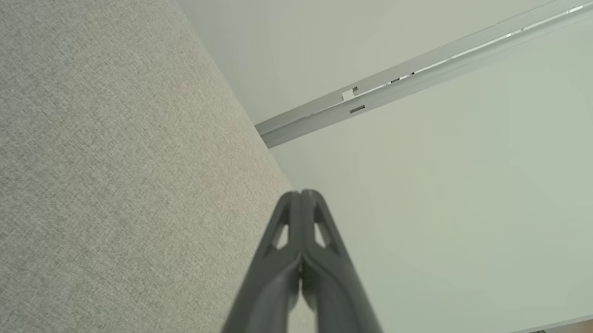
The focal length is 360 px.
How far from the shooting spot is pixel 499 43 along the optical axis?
2.346 ft

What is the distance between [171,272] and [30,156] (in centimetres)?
11.4

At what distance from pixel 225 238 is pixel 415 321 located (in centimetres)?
110.8

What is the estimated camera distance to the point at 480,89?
0.78 meters

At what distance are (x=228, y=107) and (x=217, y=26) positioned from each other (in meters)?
0.36

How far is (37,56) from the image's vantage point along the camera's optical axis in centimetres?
20.3

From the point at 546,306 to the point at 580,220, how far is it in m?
0.36

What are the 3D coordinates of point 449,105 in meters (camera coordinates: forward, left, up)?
(0.806, -0.340, 0.134)

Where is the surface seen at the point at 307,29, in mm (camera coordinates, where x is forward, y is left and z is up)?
(724, -23, 274)

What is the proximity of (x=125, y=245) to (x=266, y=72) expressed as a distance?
0.61m

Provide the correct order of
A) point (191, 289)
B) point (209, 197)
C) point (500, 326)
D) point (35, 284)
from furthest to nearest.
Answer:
point (500, 326), point (209, 197), point (191, 289), point (35, 284)

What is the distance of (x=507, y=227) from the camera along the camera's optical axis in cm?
97.1

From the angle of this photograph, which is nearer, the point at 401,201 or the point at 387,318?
the point at 401,201

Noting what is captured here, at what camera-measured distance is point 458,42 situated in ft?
2.38

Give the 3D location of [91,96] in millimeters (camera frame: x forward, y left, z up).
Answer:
(231, 134, 46)

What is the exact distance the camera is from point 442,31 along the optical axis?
0.72m

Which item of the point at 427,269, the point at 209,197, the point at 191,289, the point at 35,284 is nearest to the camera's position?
the point at 35,284

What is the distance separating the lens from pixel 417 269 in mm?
1084

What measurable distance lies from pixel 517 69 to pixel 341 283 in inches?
33.05

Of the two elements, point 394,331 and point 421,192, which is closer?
point 421,192

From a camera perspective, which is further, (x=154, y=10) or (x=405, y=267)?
(x=405, y=267)

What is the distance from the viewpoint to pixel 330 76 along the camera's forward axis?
2.547 ft

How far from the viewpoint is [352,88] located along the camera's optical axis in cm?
79.1
